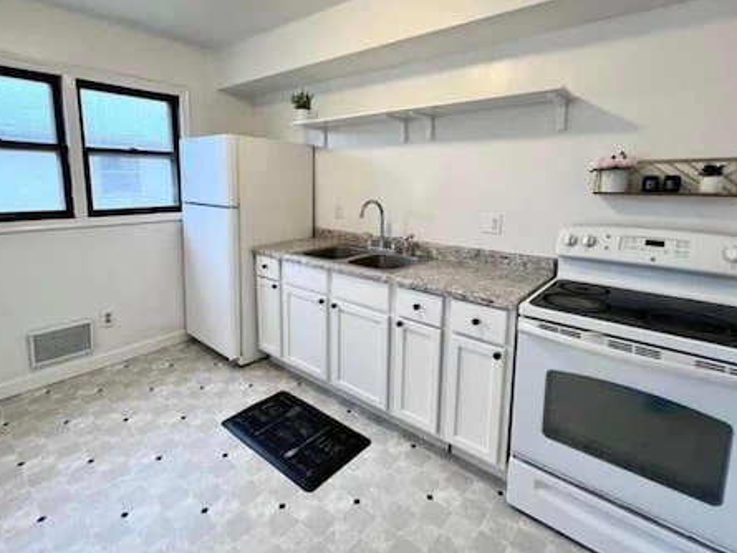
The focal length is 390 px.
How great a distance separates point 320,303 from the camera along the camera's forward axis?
7.50ft

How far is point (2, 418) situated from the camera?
213 cm

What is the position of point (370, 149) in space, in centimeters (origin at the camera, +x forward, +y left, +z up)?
(261, -1, 87)

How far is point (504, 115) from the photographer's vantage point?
2.03 m

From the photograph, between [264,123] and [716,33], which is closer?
[716,33]

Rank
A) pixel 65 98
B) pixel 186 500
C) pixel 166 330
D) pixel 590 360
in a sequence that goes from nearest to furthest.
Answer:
pixel 590 360 < pixel 186 500 < pixel 65 98 < pixel 166 330

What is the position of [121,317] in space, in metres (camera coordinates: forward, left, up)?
(2.75, 1.74, -0.27)

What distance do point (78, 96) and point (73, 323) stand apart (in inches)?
57.0

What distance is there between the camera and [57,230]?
2399 mm

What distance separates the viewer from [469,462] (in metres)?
1.90

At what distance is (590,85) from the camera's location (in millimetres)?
1767

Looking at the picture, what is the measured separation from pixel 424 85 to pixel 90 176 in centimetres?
224

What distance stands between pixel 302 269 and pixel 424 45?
1.42 metres

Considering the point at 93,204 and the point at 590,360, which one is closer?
the point at 590,360

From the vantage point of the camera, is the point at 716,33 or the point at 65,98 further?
the point at 65,98

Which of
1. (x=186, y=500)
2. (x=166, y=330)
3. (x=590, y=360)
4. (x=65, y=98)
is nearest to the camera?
(x=590, y=360)

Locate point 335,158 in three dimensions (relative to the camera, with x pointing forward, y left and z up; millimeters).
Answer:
(2811, 247, 874)

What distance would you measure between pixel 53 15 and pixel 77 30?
0.12 meters

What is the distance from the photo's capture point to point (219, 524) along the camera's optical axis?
154 cm

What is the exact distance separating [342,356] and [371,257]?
667 mm

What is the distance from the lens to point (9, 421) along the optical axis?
2.11 metres

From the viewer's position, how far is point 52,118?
232cm

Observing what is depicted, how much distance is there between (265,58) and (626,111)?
7.15ft
